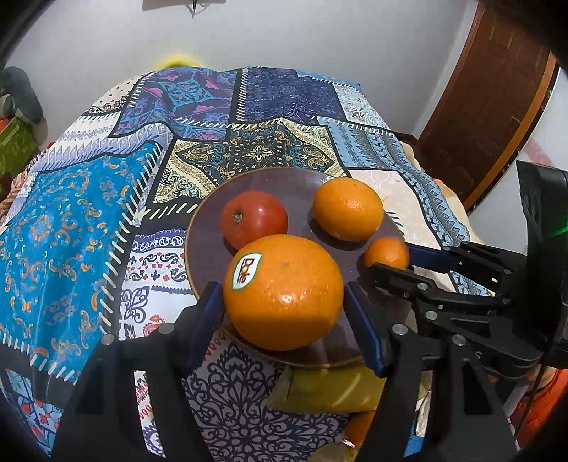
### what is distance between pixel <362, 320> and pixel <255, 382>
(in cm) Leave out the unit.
8.9

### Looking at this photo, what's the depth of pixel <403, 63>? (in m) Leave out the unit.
1.093

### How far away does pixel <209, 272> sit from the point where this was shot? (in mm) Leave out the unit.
141

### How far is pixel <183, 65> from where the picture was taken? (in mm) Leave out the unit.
782

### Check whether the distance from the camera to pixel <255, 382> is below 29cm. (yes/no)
Yes.

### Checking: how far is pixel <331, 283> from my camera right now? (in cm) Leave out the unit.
10.1

